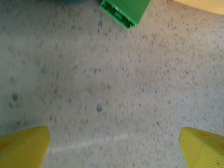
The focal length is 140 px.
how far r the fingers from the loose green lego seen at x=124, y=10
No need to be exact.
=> approx. 4 inches
